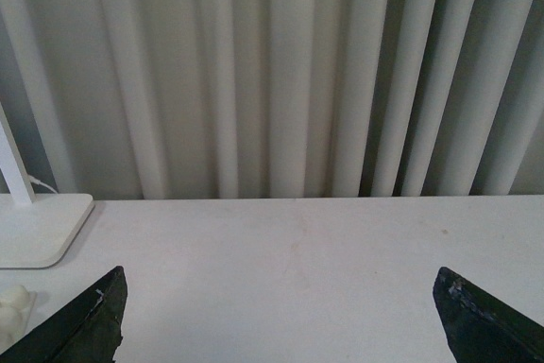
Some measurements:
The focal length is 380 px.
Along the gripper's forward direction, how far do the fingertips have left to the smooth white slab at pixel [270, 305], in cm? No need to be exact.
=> 22
